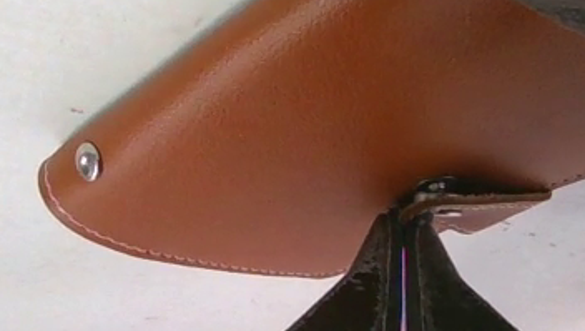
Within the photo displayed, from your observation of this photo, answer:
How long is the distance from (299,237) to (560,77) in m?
0.064

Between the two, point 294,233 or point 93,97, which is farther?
point 294,233

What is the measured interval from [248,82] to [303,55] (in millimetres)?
11

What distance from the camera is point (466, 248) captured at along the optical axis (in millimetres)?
211

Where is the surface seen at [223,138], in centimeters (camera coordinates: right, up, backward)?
(-1.1, 0.4, -12.1)

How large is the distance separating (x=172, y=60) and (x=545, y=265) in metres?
0.163

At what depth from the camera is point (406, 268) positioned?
109 millimetres

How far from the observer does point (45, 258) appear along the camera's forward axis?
0.194 meters

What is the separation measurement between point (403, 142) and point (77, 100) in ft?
0.185

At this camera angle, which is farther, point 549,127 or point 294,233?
point 294,233

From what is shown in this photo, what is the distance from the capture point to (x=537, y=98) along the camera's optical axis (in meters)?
0.114

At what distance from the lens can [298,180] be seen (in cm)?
13.2

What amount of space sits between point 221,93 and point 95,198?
37 millimetres

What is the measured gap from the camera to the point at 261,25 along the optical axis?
0.103m

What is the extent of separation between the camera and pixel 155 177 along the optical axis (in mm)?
130

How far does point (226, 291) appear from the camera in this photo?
229 millimetres

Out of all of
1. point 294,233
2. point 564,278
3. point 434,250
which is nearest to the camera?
point 434,250

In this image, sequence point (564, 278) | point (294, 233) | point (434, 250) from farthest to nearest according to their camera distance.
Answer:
point (564, 278) → point (294, 233) → point (434, 250)

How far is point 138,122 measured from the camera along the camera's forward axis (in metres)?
0.123

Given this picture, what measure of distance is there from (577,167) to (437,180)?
28mm

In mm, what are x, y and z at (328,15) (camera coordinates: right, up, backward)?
(5, 20, -98)

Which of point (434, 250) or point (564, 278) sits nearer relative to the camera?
point (434, 250)

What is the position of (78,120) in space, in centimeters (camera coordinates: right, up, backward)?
(-3.7, 0.8, -13.6)
